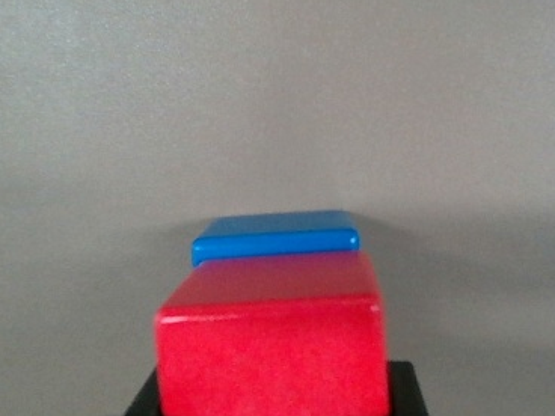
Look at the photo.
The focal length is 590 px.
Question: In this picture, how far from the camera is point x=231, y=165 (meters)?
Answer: 0.220 meters.

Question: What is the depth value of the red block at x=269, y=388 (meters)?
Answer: 0.127 meters.

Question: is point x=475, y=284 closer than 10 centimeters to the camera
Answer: Nope.

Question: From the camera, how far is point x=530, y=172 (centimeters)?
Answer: 21.4 centimeters.

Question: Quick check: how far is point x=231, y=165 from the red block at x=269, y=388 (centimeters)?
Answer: 10.9 centimeters.

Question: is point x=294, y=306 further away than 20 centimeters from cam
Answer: Nope.

